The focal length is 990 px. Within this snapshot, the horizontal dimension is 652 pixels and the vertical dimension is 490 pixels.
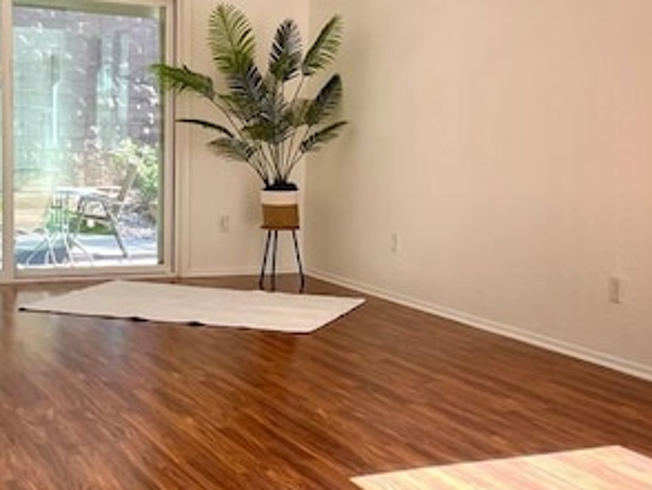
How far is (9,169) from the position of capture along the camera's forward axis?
6.82m

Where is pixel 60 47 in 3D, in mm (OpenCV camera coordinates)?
(-1847, -1376, 6979)

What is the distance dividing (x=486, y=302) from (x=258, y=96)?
234cm

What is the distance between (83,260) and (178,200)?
82 centimetres

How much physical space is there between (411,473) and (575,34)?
107 inches

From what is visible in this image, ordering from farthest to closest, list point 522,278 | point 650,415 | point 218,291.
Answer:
point 218,291 > point 522,278 > point 650,415

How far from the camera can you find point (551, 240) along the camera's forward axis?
5.15 meters

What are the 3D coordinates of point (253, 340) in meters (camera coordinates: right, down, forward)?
(-0.38, 0.50, 5.18)

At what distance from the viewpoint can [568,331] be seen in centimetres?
504

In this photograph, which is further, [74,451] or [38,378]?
[38,378]

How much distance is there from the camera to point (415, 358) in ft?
15.9

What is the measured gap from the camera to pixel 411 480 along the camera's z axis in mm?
3123

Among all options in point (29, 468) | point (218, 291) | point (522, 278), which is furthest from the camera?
point (218, 291)

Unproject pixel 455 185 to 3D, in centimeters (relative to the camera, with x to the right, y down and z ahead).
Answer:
(78, -36, 594)

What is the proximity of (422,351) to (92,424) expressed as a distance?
1.94 metres

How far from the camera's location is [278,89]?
7.09 metres

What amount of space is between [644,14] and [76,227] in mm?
4287

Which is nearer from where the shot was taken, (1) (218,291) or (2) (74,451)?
(2) (74,451)

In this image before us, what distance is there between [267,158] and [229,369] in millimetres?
3232

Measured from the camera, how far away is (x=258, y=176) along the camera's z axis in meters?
7.67

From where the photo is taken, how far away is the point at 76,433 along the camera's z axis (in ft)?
11.5

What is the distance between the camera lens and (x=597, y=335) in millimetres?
4859

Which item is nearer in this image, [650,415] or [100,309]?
[650,415]
